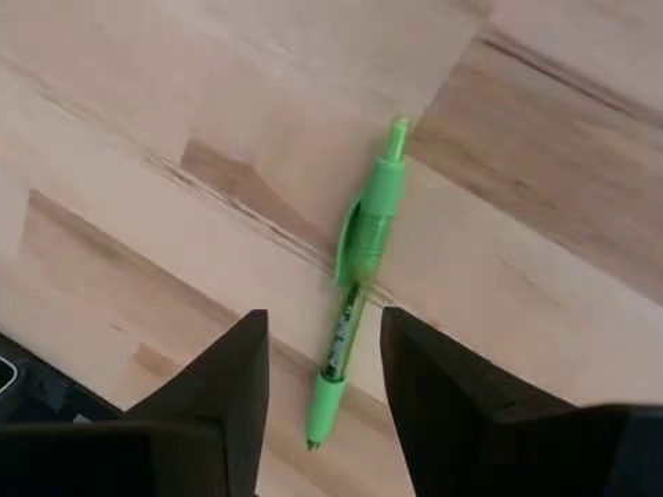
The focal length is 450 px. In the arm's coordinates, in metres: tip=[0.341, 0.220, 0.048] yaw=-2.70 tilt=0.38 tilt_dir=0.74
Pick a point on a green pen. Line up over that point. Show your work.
Green pen: at (355, 311)
Going straight down, the gripper lands at: (363, 249)
Offset right in the image ≈ 0.000 m
Offset up in the image ≈ -0.026 m
Image right, in the arm's axes = (cos(yaw), sin(yaw)) = (cos(-2.70), sin(-2.70)) = (-0.904, -0.427)
Image up, in the arm's axes = (-sin(yaw), cos(yaw)) = (0.427, -0.904)
Move = offset right × image right + offset up × image up = 0.000 × (-0.904, -0.427) + (-0.026) × (0.427, -0.904) = (-0.011, 0.024) m
Target = tip + move = (0.341, 0.220) + (-0.011, 0.024) = (0.330, 0.244) m
Length of the move = √((-0.011)² + 0.024²) = 0.026 m
Lined up to begin with (within 0.02 m)? 0.026 ≥ 0.02, so no
